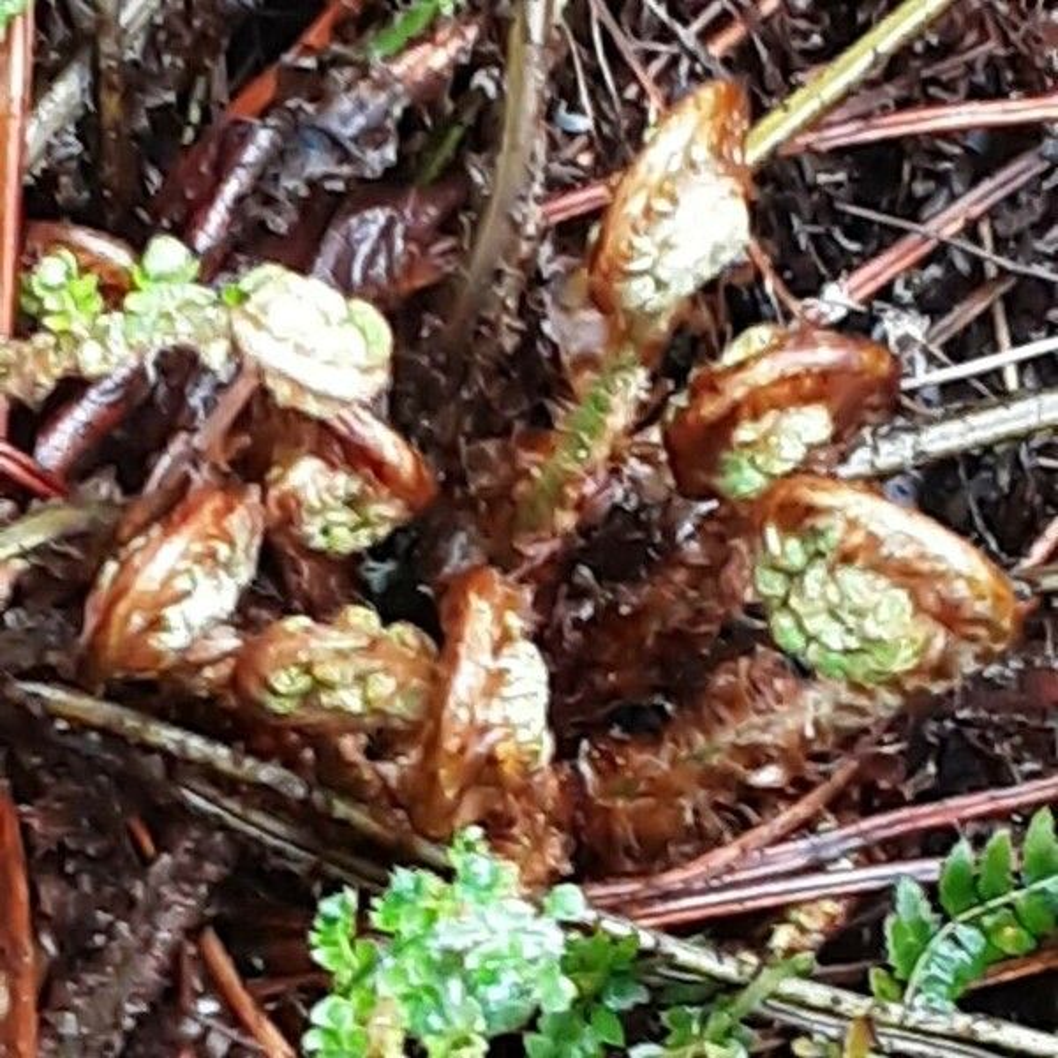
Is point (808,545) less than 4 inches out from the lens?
no

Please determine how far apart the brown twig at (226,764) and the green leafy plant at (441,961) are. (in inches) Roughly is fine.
1 inch

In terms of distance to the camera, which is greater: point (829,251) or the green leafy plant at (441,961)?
point (829,251)

